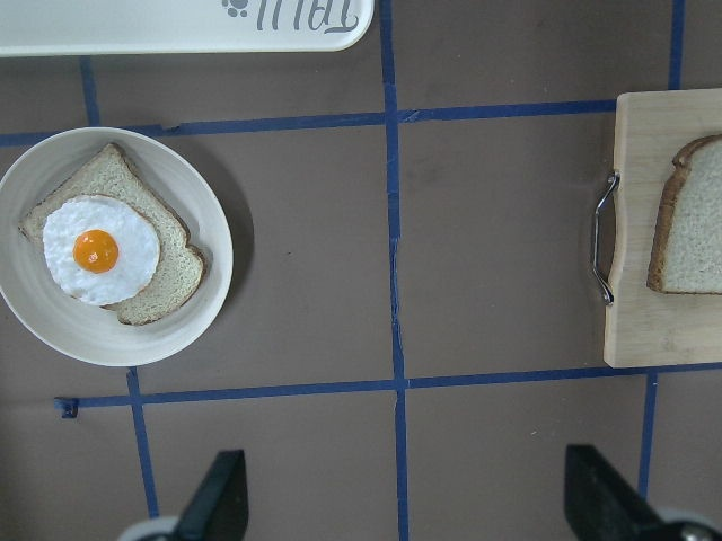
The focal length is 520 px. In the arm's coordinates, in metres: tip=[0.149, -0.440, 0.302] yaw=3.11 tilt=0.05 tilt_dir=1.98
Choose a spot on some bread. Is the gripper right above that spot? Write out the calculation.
Bread: pixel (685, 264)
Spot straight below the gripper: (370, 281)
Gap right in the picture ≈ 0.265 m
Gap up in the picture ≈ 0.012 m
Picture right, in the arm's axes = (cos(yaw), sin(yaw)) = (cos(3.11), sin(3.11)) = (-1.000, 0.032)
Picture up, in the arm's axes = (-sin(yaw), cos(yaw)) = (-0.032, -1.000)
Move = gap right × picture right + gap up × picture up = 0.265 × (-1.000, 0.032) + 0.012 × (-0.032, -1.000) = (-0.265, -0.004) m
Target = tip + move = (0.149, -0.440) + (-0.265, -0.004) = (-0.116, -0.444) m
Length of the move = √((-0.265)² + (-0.004)²) = 0.265 m
Lined up (within 0.02 m)? 0.265 ≥ 0.02, so no
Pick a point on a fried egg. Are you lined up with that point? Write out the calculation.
Fried egg: pixel (102, 247)
Spot straight below the gripper: (370, 281)
Gap right in the picture ≈ -0.215 m
Gap up in the picture ≈ 0.039 m
Picture right, in the arm's axes = (cos(yaw), sin(yaw)) = (cos(3.11), sin(3.11)) = (-1.000, 0.032)
Picture up, in the arm's axes = (-sin(yaw), cos(yaw)) = (-0.032, -1.000)
Move = gap right × picture right + gap up × picture up = -0.215 × (-1.000, 0.032) + 0.039 × (-0.032, -1.000) = (0.214, -0.046) m
Target = tip + move = (0.149, -0.440) + (0.214, -0.046) = (0.363, -0.486) m
Length of the move = √(0.214² + (-0.046)²) = 0.219 m
Lined up (within 0.02 m)? 0.219 ≥ 0.02, so no
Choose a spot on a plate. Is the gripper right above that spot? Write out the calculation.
Plate: pixel (86, 333)
Spot straight below the gripper: (370, 281)
Gap right in the picture ≈ -0.248 m
Gap up in the picture ≈ -0.037 m
Picture right, in the arm's axes = (cos(yaw), sin(yaw)) = (cos(3.11), sin(3.11)) = (-1.000, 0.032)
Picture up, in the arm's axes = (-sin(yaw), cos(yaw)) = (-0.032, -1.000)
Move = gap right × picture right + gap up × picture up = -0.248 × (-1.000, 0.032) + (-0.037) × (-0.032, -1.000) = (0.249, 0.029) m
Target = tip + move = (0.149, -0.440) + (0.249, 0.029) = (0.398, -0.411) m
Length of the move = √(0.249² + 0.029²) = 0.251 m
Lined up (within 0.02 m)? 0.251 ≥ 0.02, so no
